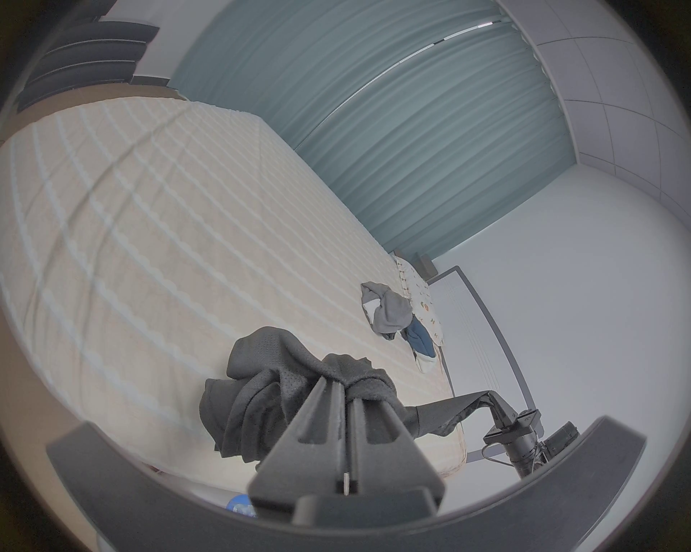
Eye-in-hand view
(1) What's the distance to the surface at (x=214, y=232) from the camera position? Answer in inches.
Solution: The surface at (x=214, y=232) sits about 13.1 inches away.
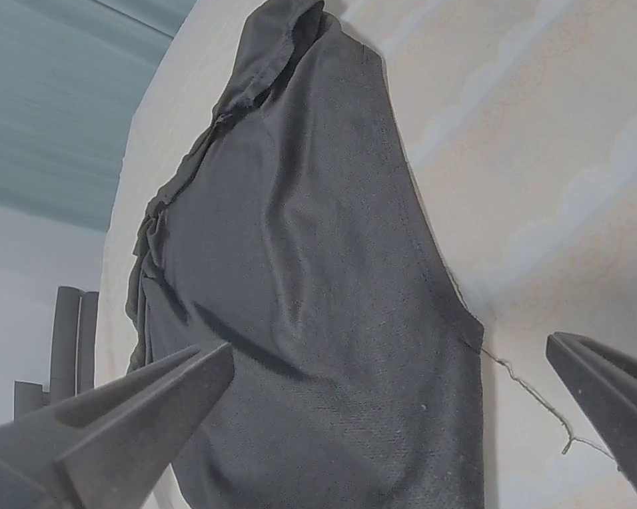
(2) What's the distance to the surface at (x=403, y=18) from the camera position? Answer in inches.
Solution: The surface at (x=403, y=18) sits about 7.1 inches away.
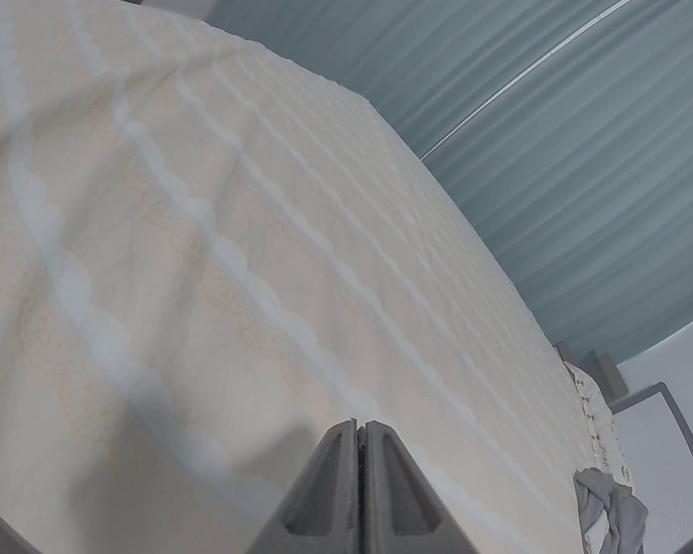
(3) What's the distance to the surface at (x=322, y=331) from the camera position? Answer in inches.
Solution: The surface at (x=322, y=331) sits about 6.3 inches away.
